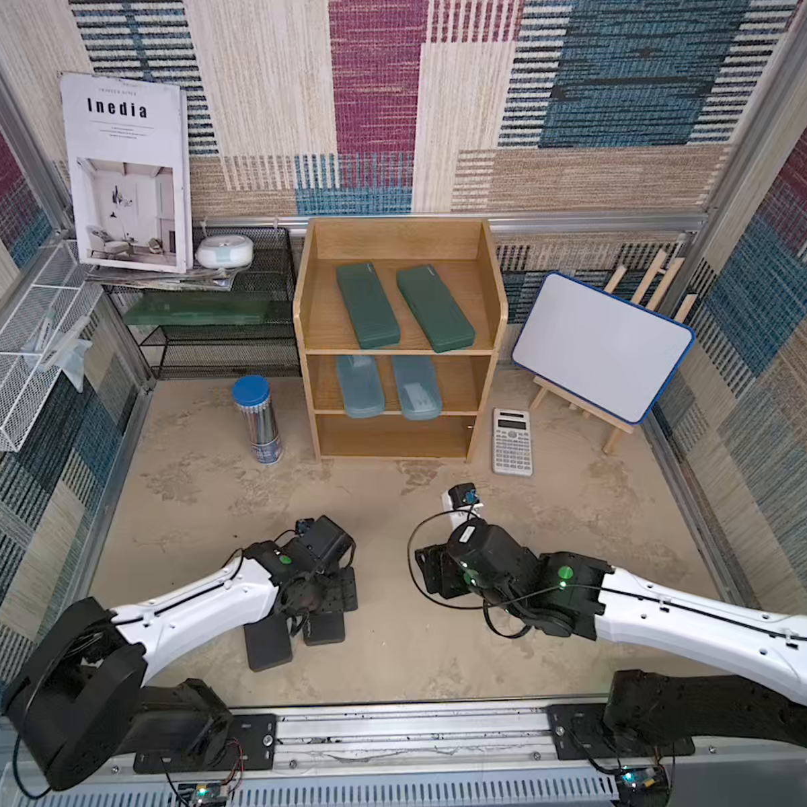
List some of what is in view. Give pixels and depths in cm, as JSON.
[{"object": "green tray on rack", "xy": [152, 306], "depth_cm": 101.2}, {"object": "Inedia magazine", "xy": [131, 141], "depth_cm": 77.5}, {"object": "blue-lid metal canister", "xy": [251, 394], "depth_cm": 92.0}, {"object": "black wire rack", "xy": [168, 350], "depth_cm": 118.6}, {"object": "wooden easel", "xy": [682, 306], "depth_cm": 90.9}, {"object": "white calculator", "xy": [512, 430], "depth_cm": 109.7}]
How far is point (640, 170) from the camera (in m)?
0.908
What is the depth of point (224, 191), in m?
0.919
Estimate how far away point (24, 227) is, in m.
0.852
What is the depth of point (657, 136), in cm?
86.1
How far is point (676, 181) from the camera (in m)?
0.923
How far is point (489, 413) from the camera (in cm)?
113.4
